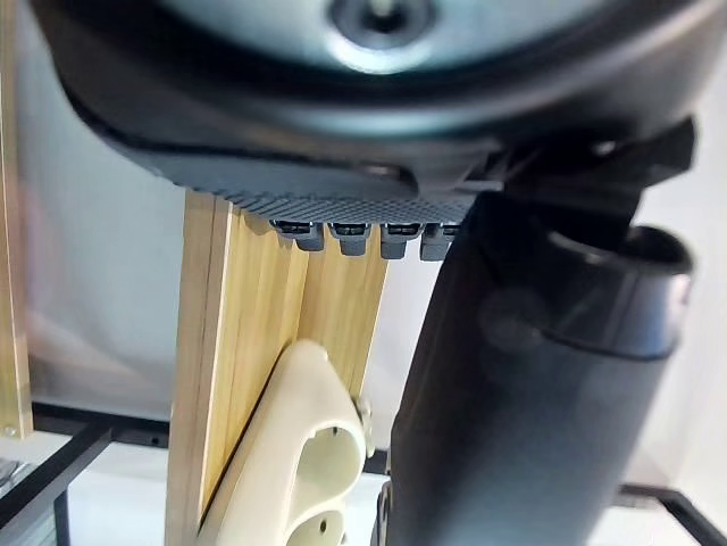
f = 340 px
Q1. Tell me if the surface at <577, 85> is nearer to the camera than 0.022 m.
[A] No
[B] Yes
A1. [A]

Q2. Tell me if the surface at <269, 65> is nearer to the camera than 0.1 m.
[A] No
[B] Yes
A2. [B]

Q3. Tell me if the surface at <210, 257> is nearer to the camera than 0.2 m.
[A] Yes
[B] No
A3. [A]

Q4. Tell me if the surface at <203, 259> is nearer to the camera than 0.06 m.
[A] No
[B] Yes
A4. [A]

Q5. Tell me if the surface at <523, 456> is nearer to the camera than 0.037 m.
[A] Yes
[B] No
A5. [B]

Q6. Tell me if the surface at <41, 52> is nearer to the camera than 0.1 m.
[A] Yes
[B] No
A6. [B]

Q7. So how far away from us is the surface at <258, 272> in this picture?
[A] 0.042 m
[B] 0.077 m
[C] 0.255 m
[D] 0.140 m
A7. [D]

